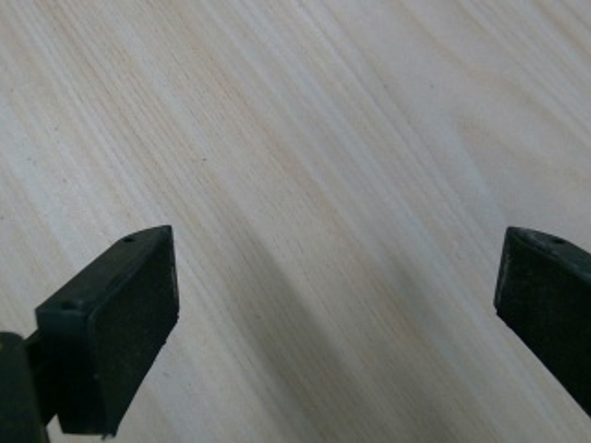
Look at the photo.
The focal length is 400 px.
**Question:** Estimate how far from the lens the point at 178,355 is. In m, please. Leave out the unit.
**Answer:** 0.128

**Question:** How do the bare table at 327,139 and the point at 503,283 compare, which is closer to the camera?
**Answer:** point at 503,283

**Question:** the depth at the point at 253,80, in m? Leave out the unit.
**Answer:** 0.140

**Question:** Guess how far the point at 294,194 is from the lens. In m, please. Leave out the unit.
**Answer:** 0.134

